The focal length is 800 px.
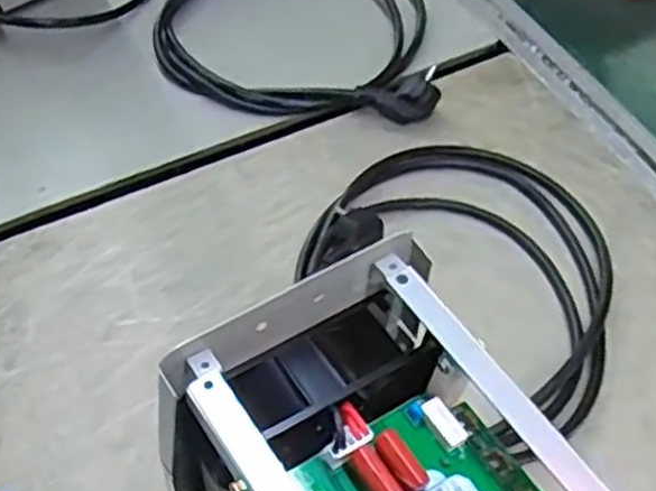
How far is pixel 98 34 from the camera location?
30.94 inches

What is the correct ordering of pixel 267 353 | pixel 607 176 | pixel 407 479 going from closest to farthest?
1. pixel 407 479
2. pixel 267 353
3. pixel 607 176

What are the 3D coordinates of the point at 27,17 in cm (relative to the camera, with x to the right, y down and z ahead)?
(-29.6, -22.5, 77.4)

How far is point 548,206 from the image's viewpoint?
0.70 meters

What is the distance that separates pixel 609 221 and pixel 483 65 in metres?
0.19

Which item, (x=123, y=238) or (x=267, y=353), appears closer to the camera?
(x=267, y=353)

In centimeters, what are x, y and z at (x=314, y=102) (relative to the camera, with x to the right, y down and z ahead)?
(-1.5, -12.8, 74.6)

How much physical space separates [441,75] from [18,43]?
0.41 meters

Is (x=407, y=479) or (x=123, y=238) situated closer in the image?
(x=407, y=479)

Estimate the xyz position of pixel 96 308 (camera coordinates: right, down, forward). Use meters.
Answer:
(-0.181, 0.049, 0.607)

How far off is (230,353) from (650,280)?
41.8cm

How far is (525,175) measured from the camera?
28.16 inches

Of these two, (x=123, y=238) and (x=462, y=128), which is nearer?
(x=123, y=238)

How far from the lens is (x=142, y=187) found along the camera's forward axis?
2.257ft

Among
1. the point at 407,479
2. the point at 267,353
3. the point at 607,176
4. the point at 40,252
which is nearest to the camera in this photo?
the point at 407,479

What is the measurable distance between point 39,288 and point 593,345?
0.42 m

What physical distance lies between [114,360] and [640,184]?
1.489 ft

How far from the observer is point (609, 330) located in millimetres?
625

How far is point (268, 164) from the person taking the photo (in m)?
0.71

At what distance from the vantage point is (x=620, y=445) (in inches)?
22.51

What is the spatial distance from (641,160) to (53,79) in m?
0.53

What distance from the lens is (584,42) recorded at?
2.744 ft

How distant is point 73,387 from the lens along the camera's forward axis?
1.859 ft
